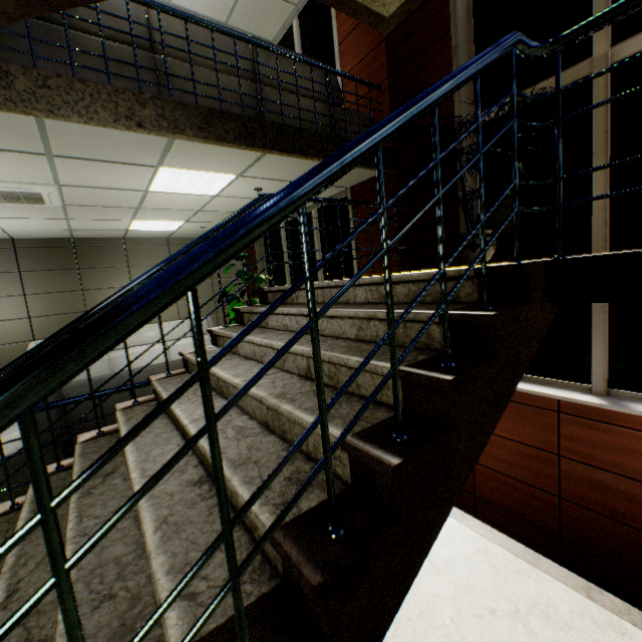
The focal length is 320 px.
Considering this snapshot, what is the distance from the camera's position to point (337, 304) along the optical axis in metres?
2.37

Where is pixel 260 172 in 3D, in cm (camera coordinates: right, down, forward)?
(-82, -200, 432)

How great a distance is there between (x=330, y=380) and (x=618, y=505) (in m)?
3.60

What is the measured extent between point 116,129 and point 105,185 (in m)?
1.86

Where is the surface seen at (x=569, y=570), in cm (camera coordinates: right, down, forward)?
(280, 281, 362)

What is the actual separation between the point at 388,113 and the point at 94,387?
198 inches

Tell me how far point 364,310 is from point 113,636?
158cm

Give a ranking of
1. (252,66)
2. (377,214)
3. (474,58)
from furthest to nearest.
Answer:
(252,66)
(474,58)
(377,214)

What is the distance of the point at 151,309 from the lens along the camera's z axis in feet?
1.97

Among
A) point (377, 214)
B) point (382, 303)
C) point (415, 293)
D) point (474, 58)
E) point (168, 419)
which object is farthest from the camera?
point (168, 419)

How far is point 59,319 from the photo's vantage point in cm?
723

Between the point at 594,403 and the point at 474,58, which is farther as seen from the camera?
the point at 594,403

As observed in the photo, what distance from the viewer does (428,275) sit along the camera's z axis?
5.61ft

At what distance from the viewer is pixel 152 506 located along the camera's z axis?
4.53 feet

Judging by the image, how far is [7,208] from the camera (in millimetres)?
4746

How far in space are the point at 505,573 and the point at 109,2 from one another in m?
7.05

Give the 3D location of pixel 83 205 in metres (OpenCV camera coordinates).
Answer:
(-3.67, -1.79, 4.97)

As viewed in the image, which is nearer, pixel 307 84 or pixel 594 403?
pixel 594 403

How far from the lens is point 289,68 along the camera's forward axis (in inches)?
155

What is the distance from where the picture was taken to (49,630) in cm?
125

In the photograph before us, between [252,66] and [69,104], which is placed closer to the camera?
[69,104]

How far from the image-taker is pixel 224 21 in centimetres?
608

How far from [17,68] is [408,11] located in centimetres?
434
